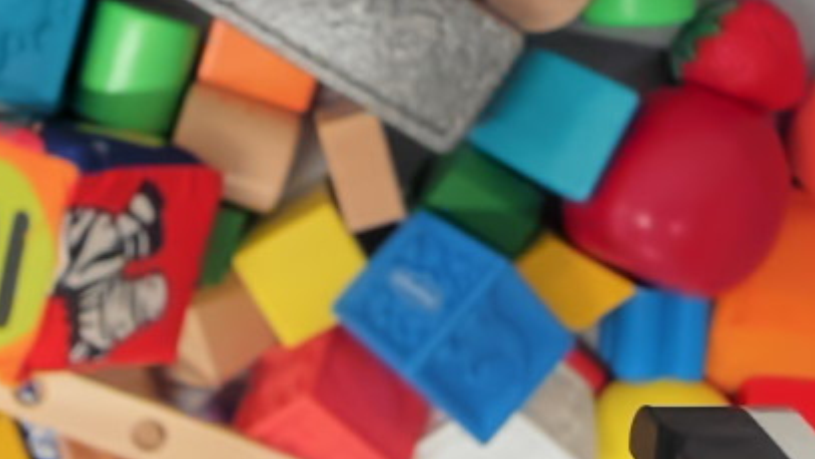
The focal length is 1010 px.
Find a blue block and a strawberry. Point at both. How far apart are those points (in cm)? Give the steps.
Blue block: pixel (453, 317), depth ~ 35.0 cm
Strawberry: pixel (741, 45), depth ~ 38.0 cm
Offset in the image plane ~ 14.8 cm
Depth offset = 38.0 - 35.0 = 3.0 cm
Straight-line distance = sqrt(offset in the image plane**2 + depth offset**2) = sqrt(14.8**2 + 3.0**2) = 15.1 cm
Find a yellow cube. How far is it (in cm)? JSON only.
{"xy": [297, 265], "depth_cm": 39.4}
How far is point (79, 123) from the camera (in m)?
0.37
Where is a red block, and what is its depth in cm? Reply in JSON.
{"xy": [333, 417], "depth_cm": 38.2}
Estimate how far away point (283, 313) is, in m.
0.40
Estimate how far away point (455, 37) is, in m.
0.35
